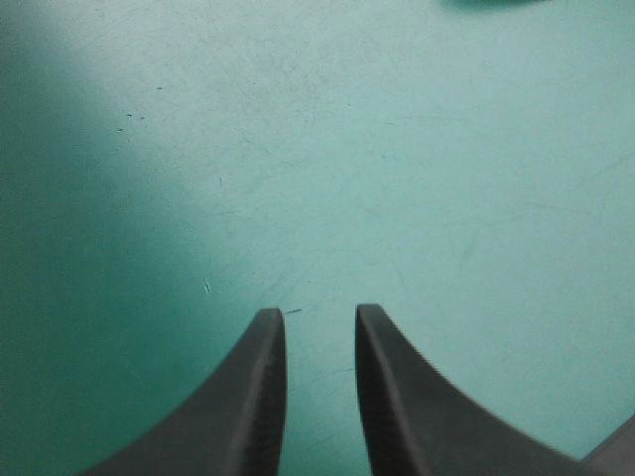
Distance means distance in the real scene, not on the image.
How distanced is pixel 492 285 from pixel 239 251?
141 millimetres

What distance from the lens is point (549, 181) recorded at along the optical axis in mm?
288

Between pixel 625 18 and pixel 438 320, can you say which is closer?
pixel 438 320

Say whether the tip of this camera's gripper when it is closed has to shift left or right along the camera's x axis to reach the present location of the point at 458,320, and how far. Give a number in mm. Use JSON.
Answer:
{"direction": "right", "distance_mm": 73}

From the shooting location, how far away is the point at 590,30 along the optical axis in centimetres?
34.4

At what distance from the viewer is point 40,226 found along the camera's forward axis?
306 mm

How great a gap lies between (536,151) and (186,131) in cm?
22.5

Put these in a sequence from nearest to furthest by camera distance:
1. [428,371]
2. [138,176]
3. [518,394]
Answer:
[428,371] → [518,394] → [138,176]

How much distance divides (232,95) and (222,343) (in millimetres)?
176

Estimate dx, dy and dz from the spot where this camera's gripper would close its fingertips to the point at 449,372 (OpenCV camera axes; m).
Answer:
(0.065, 0.046, 0.122)

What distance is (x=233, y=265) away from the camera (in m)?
0.280

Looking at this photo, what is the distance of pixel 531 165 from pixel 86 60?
0.326m

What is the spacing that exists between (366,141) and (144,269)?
157 millimetres

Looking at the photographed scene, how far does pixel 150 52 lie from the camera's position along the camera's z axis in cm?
37.7

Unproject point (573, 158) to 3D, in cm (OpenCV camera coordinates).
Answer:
(15.5, -3.3, 29.5)

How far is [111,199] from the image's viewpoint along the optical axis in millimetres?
311

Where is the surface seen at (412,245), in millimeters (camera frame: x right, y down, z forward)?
(56, 18, 276)

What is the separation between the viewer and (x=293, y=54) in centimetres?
36.2

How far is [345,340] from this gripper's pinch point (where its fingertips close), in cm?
13.9

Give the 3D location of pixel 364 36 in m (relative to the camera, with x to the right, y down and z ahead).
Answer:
(0.038, -0.131, 0.364)

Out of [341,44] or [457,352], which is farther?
[341,44]

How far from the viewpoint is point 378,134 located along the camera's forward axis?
1.042 ft

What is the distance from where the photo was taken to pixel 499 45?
1.133ft

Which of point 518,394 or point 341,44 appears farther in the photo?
point 341,44

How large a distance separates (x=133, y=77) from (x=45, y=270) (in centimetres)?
15.5

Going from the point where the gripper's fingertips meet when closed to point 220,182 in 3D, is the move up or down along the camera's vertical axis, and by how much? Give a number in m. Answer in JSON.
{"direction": "up", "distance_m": 0.051}

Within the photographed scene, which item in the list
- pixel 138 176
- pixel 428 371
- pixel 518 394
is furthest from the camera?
pixel 138 176
